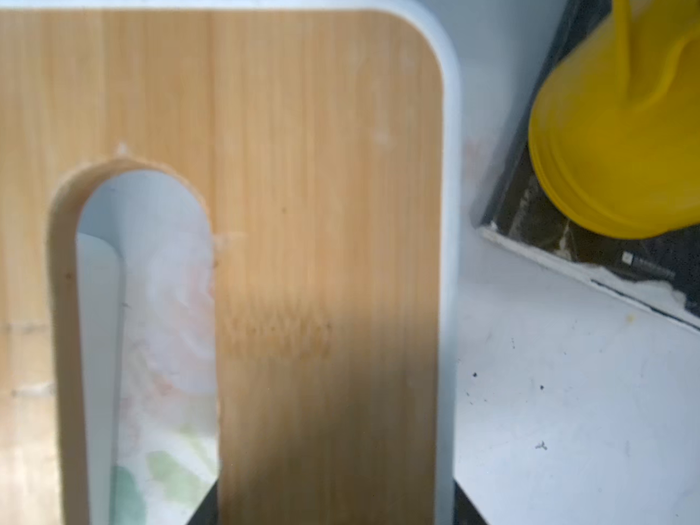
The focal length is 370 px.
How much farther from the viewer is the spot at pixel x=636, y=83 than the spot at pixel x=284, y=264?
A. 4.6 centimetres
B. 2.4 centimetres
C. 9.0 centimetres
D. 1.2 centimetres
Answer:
A
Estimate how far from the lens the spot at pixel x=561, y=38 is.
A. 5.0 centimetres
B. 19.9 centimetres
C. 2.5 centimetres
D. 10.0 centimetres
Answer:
B
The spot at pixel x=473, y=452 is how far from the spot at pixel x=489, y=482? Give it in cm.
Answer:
1.6 centimetres.
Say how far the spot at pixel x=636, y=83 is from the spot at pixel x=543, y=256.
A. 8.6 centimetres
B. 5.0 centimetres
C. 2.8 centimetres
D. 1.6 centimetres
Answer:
A
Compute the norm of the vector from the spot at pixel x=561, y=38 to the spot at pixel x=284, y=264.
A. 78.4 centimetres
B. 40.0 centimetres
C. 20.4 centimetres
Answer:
C
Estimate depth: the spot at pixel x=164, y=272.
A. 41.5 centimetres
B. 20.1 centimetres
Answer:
B
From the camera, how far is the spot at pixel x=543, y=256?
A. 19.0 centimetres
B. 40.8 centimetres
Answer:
A
